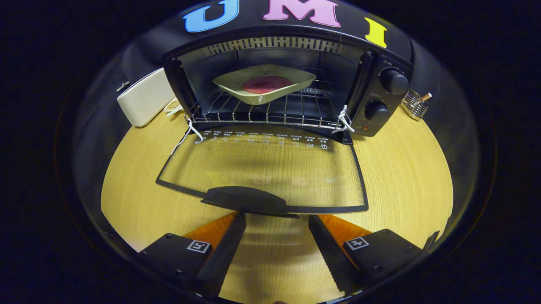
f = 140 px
At what distance from the camera does the black toaster oven near x=382, y=97 appear, in cm? 12.3
Could you check which is nearer to the camera, the point at x=369, y=142 or the point at x=207, y=115? point at x=207, y=115
How much distance separates the camera from the point at x=260, y=240, in cm? 14.2
distance the point at x=313, y=167 and the black toaster oven near x=382, y=97
[cm] 15.6
Is the point at x=313, y=167 nearer the camera than the point at x=272, y=96 is? Return a boolean. False
Estimate the camera's range to the point at x=372, y=108. [cm] 14.1
Is distance camera to the point at x=370, y=213 smaller than 6 centimeters? Return a boolean. False
